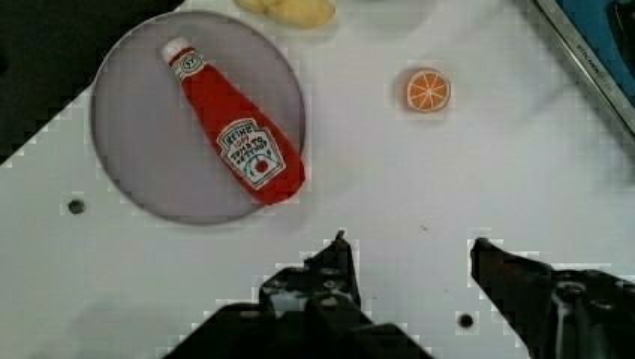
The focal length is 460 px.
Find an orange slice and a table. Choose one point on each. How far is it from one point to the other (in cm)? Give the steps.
Orange slice: at (427, 90), depth ~ 54.5 cm
Table: at (420, 187), depth ~ 55.2 cm
Difference across the image ~ 11.5 cm
Depth difference = 55.2 - 54.5 = 0.7 cm
Straight-line distance = sqrt(difference across the image**2 + depth difference**2) = sqrt(11.5**2 + 0.7**2) = 11.5 cm
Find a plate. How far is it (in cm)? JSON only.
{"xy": [135, 150], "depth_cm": 52.7}
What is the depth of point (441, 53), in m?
0.55
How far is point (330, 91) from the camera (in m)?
0.55
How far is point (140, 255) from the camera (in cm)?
55.3
